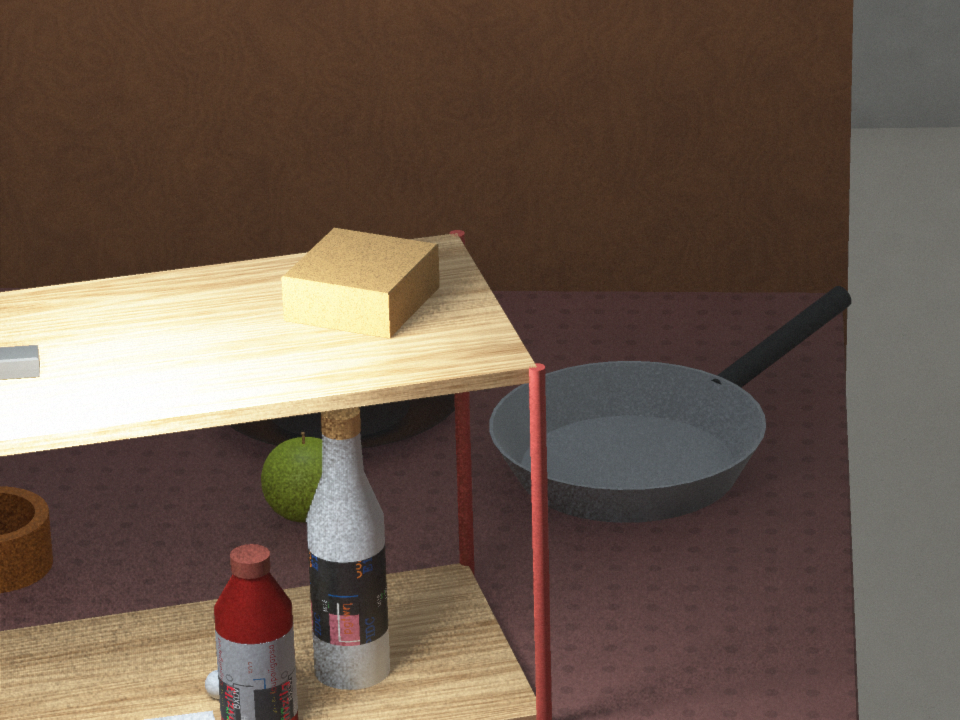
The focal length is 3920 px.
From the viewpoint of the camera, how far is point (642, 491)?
3.288 meters

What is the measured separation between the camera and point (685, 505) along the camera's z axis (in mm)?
3323

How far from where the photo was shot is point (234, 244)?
3.936m

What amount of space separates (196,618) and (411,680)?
0.204 metres

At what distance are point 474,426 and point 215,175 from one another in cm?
54.4

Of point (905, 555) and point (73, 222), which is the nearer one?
point (73, 222)

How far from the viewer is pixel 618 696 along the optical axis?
3077 mm

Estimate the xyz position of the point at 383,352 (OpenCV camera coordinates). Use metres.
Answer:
(-0.072, -0.006, 2.927)

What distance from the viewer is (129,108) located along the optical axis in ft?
12.716

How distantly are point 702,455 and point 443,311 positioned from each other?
504mm

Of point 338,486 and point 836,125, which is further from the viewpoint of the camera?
point 836,125

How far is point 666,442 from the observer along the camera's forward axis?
11.305 ft

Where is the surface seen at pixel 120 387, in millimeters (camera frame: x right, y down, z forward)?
(-265, 20, 2887)

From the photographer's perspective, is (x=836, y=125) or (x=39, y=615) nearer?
(x=39, y=615)

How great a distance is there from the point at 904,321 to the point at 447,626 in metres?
2.660

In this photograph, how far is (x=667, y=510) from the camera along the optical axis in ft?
10.891

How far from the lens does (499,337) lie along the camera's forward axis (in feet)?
9.661
